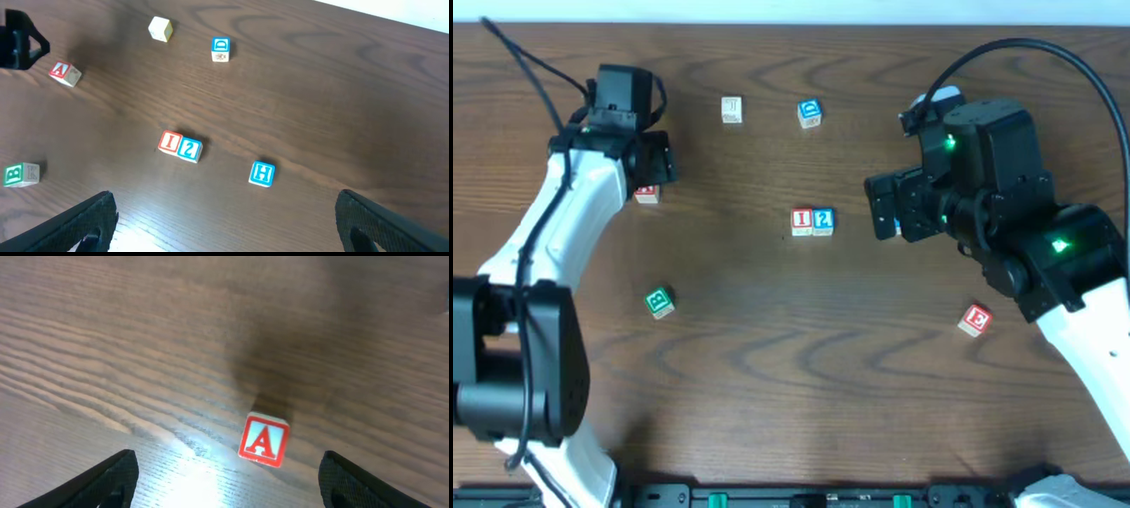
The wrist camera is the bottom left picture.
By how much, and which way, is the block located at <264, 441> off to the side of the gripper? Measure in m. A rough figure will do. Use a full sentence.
Centering the tool tip on the block located at <264, 441> calls for a sideways translation of 0.03 meters right.
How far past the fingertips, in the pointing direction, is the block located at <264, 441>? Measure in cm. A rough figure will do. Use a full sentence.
Measured along the approach axis, the fingertips are short of the block located at <264, 441> by 5 centimeters.
